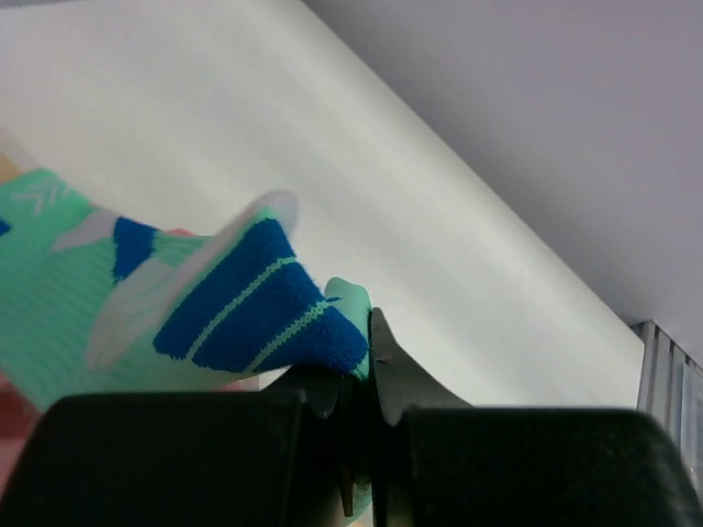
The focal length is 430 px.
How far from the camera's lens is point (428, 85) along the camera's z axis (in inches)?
23.28

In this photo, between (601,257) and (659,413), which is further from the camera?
(601,257)

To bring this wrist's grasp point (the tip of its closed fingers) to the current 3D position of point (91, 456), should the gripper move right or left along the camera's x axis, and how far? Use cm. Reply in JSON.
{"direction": "left", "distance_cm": 2.1}

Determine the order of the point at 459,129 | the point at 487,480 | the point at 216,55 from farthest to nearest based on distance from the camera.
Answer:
1. the point at 459,129
2. the point at 216,55
3. the point at 487,480

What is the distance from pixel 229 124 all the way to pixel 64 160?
0.14 m

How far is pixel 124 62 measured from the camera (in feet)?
1.26

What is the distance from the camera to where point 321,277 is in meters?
0.37

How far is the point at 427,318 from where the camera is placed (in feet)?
1.35

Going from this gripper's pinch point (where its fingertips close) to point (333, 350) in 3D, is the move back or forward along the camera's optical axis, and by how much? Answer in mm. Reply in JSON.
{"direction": "back", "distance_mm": 57}

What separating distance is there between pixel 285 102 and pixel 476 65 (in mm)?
259

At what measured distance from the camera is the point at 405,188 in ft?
1.61

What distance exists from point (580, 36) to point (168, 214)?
18.62 inches

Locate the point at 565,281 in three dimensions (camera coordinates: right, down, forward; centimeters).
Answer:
(27.1, 2.3, 55.6)

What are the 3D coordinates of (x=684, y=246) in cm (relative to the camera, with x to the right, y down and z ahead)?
(41.1, -2.2, 53.2)

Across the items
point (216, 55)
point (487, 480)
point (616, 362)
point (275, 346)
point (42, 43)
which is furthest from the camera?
point (616, 362)

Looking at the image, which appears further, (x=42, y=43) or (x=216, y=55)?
(x=216, y=55)

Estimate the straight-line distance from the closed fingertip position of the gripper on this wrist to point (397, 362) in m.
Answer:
0.05

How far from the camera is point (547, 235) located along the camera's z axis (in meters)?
0.62

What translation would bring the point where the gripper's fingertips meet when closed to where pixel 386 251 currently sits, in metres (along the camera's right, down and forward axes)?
(0.028, -0.031, 0.278)

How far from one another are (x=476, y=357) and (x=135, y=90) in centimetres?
39.8

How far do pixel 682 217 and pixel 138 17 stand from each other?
648 millimetres

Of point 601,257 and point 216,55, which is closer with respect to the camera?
point 216,55

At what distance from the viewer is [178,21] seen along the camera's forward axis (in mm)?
443

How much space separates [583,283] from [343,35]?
1.589 feet

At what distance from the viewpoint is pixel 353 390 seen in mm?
85

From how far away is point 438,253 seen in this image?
1.523ft

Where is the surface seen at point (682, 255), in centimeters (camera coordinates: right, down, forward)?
(41.4, -1.2, 53.9)
